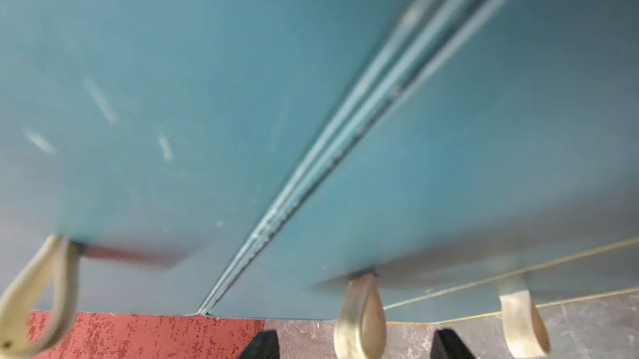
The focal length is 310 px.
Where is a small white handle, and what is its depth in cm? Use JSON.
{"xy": [52, 265], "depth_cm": 6.1}
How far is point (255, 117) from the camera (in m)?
0.034
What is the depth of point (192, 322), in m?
0.592
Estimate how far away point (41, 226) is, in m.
0.059
